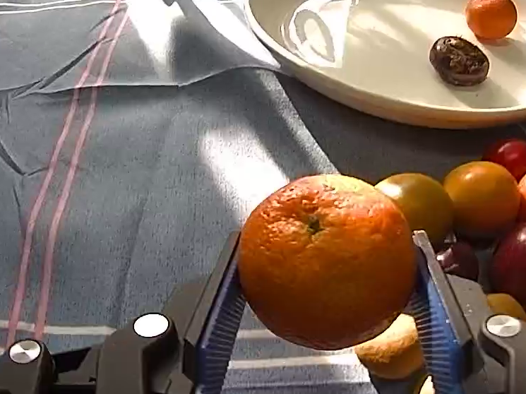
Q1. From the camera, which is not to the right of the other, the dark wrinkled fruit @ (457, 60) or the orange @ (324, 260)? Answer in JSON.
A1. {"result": "the orange"}

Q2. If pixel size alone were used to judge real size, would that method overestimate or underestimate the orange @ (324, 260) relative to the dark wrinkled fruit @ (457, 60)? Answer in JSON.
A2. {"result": "overestimate"}

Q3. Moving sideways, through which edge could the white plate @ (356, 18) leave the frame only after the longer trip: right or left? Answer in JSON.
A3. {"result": "left"}

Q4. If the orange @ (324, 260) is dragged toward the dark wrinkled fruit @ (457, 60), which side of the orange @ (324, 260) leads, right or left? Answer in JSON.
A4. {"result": "right"}

